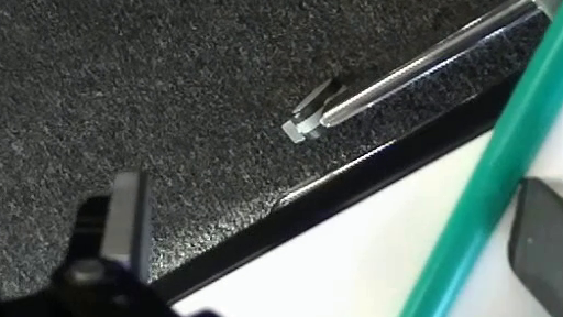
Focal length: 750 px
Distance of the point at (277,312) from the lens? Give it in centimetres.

18.7 cm

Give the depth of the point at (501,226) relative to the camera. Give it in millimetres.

167 mm

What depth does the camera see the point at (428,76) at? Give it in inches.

35.3 in

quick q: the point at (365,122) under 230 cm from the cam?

yes

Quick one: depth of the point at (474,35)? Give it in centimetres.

78.6 cm

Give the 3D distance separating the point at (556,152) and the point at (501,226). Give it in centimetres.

1.9 cm

